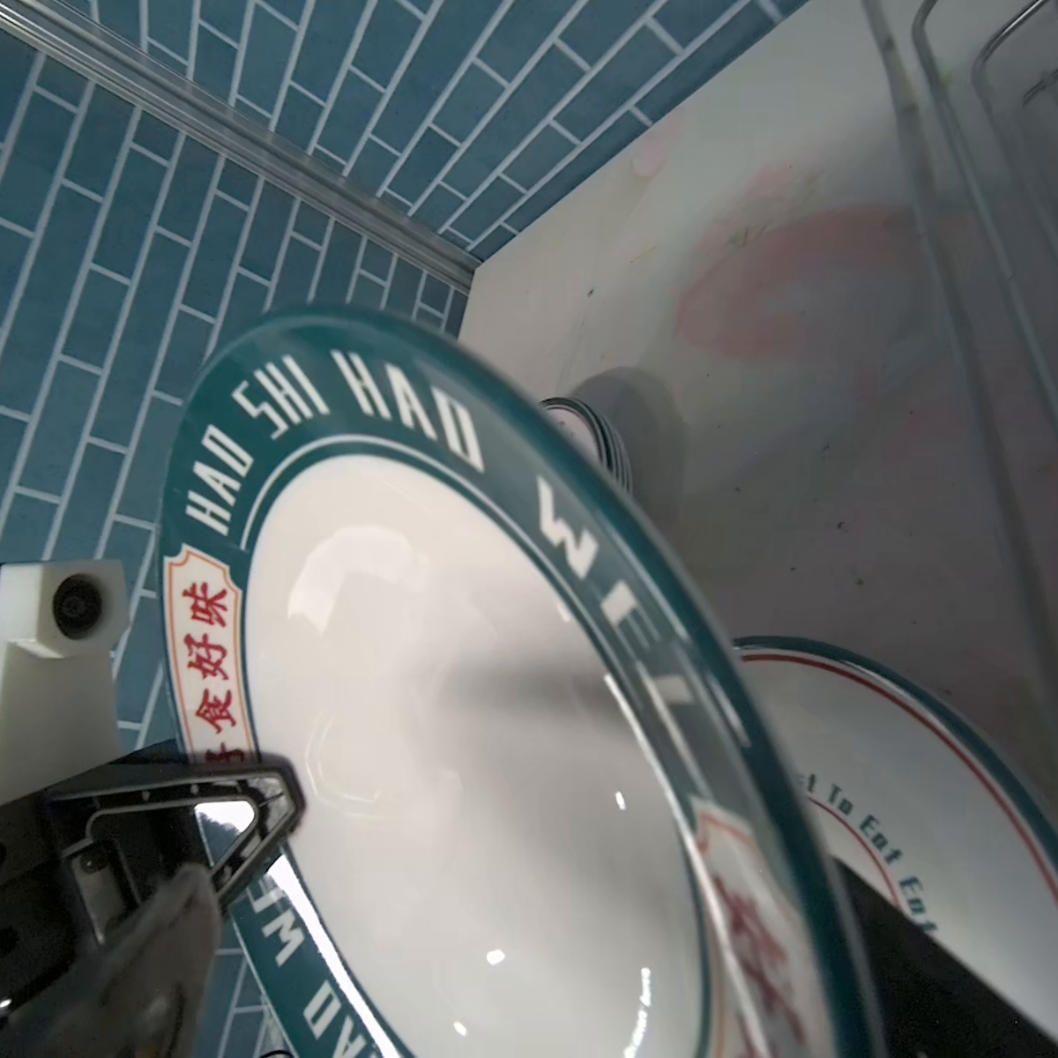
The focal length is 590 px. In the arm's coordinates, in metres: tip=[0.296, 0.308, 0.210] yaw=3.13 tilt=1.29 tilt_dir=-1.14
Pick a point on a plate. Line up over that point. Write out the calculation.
Plate: pixel (554, 872)
Going straight down, the gripper lands at: (1013, 927)
Error right in the picture ≈ -0.015 m
Error up in the picture ≈ 0.006 m
Picture right, in the arm's axes = (cos(yaw), sin(yaw)) = (cos(3.13), sin(3.13)) = (-1.000, 0.012)
Picture up, in the arm's axes = (-sin(yaw), cos(yaw)) = (-0.012, -1.000)
Move = error right × picture right + error up × picture up = -0.015 × (-1.000, 0.012) + 0.006 × (-0.012, -1.000) = (0.015, -0.006) m
Goal = tip + move = (0.296, 0.308) + (0.015, -0.006) = (0.311, 0.302) m
Length of the move = √(0.015² + (-0.006)²) = 0.016 m
Already lined up (within 0.02 m)? 0.016 < 0.02, so yes
